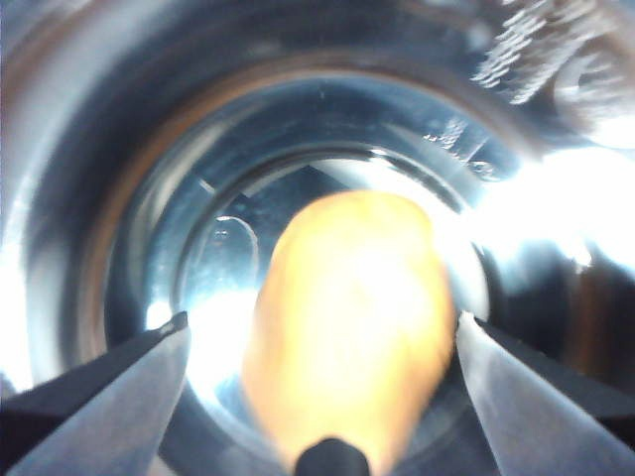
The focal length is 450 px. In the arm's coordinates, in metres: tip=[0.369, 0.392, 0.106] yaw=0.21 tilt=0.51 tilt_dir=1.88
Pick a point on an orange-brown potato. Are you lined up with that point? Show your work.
Orange-brown potato: pixel (349, 349)
Going straight down, the gripper lands at: (325, 322)
Offset right in the image ≈ 0.007 m
Offset up in the image ≈ -0.006 m
Image right, in the arm's axes = (cos(yaw), sin(yaw)) = (cos(0.21), sin(0.21)) = (0.978, 0.208)
Image up, in the arm's axes = (-sin(yaw), cos(yaw)) = (-0.208, 0.978)
Move = offset right * image right + offset up * image up = 0.007 * (0.978, 0.208) + (-0.006) * (-0.208, 0.978) = (0.008, -0.004) m
Target = tip + move = (0.369, 0.392) + (0.008, -0.004) = (0.377, 0.388) m
Length of the move = sqrt(0.008^2 + (-0.004)^2) = 0.009 m
Lined up (within 0.02 m)? 0.009 < 0.02, so yes
